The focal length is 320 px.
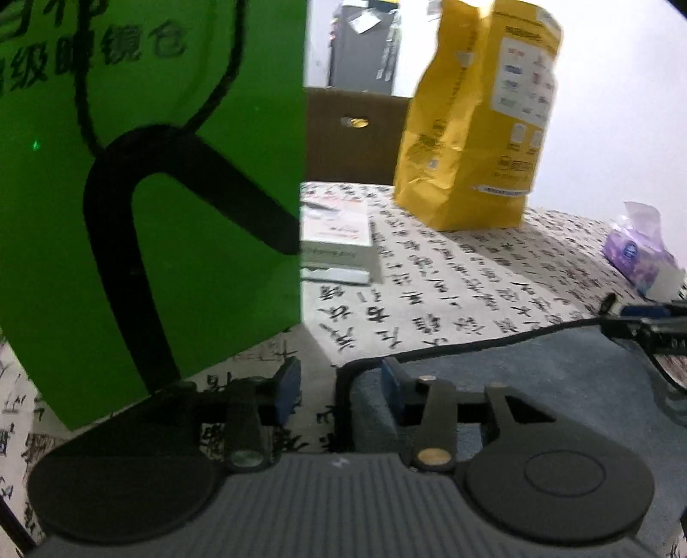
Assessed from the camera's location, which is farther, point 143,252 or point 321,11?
point 321,11

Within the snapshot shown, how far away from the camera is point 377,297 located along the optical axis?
0.799 feet

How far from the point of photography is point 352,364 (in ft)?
0.58

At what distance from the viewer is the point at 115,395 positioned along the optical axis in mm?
129

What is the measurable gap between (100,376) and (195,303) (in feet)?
0.21

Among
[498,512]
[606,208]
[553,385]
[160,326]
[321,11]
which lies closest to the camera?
[498,512]

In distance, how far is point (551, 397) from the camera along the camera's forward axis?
154 millimetres

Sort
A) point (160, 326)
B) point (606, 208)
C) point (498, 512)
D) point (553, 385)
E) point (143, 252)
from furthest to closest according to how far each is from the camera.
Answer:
1. point (606, 208)
2. point (553, 385)
3. point (160, 326)
4. point (143, 252)
5. point (498, 512)

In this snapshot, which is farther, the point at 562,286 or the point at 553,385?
the point at 562,286

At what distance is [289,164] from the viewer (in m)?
0.15

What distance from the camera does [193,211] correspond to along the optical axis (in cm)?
12.5

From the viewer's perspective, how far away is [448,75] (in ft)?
0.98

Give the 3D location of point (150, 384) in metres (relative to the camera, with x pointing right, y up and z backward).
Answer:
(-0.102, -0.052, -0.143)

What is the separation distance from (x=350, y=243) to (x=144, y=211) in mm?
177

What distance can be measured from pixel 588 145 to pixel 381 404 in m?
1.09

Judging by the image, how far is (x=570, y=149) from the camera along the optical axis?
0.81m

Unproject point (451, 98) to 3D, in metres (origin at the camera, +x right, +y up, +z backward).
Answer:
(0.127, 0.218, -0.308)

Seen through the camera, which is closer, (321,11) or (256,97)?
(256,97)

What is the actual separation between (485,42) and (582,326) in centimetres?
30.3

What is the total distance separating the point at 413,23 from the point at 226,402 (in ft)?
9.23

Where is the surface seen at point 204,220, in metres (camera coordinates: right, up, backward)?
(-0.061, 0.029, -0.131)

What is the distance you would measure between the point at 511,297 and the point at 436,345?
113mm

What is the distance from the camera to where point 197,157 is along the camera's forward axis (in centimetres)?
11.4
